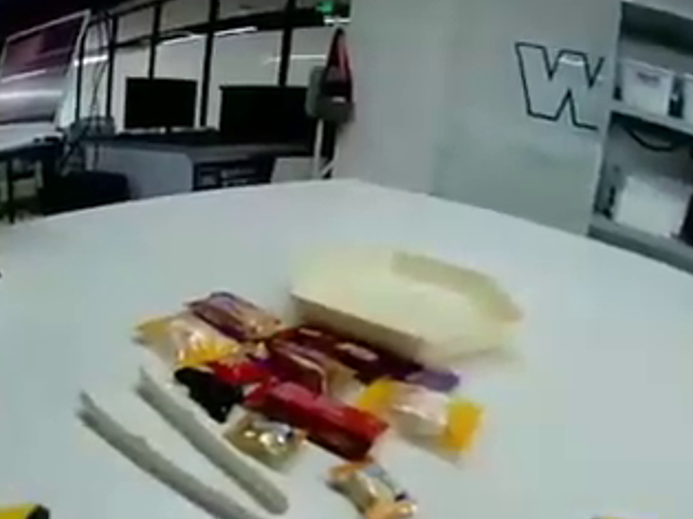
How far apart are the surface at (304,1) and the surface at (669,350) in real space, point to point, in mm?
3884 millimetres or so.
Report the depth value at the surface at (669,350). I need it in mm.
Maybe 433 millimetres.
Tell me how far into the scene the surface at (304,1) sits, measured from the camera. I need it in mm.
3479 millimetres, roughly.
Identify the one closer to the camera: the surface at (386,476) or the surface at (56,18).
The surface at (386,476), by the look of it.
